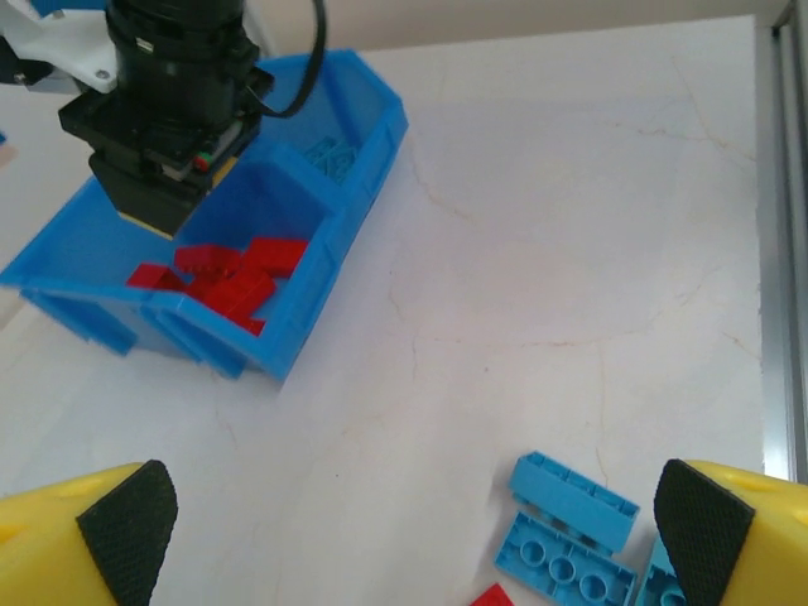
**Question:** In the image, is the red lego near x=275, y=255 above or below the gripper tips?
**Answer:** above

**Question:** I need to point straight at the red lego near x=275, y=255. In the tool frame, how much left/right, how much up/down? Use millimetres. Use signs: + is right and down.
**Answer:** -123, 87

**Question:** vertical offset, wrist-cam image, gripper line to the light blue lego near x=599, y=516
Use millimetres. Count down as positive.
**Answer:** 135

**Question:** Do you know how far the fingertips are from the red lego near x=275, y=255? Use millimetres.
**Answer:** 390

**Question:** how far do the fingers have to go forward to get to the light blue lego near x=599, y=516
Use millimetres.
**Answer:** 110

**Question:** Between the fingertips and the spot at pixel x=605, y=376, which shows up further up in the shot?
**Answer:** the spot at pixel x=605, y=376

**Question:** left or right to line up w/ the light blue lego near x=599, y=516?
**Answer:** right

